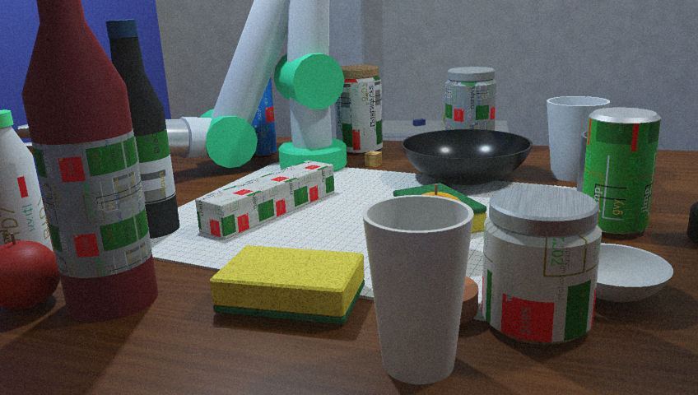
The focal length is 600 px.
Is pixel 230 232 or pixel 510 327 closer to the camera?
pixel 510 327

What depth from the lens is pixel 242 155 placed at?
0.91 m

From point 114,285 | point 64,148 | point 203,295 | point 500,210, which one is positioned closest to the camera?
point 500,210

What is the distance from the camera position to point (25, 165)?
0.60 meters

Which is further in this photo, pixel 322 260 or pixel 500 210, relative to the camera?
pixel 322 260

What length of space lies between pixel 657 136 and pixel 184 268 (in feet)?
1.58

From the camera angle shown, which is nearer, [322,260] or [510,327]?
[510,327]

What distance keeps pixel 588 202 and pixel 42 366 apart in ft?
1.35

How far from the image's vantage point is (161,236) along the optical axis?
0.67 m

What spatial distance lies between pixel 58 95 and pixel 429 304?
1.000ft

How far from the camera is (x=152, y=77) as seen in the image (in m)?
1.17

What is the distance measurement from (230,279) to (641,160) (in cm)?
40.8

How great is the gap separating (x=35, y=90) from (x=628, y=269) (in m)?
0.50

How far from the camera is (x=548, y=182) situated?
2.651 ft

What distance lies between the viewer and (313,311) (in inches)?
18.61

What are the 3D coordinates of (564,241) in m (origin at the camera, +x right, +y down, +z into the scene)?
(0.145, 0.030, 0.405)

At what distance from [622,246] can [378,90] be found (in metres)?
0.53

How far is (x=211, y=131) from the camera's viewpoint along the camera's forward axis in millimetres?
877

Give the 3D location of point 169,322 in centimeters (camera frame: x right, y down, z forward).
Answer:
(-14.7, 10.2, 49.2)

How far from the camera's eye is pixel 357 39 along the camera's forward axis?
2343 mm

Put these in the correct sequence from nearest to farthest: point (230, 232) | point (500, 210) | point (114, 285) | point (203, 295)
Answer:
point (500, 210)
point (114, 285)
point (203, 295)
point (230, 232)

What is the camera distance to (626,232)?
610mm

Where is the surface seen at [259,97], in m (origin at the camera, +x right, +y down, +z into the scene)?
(-0.133, -0.149, 0.897)
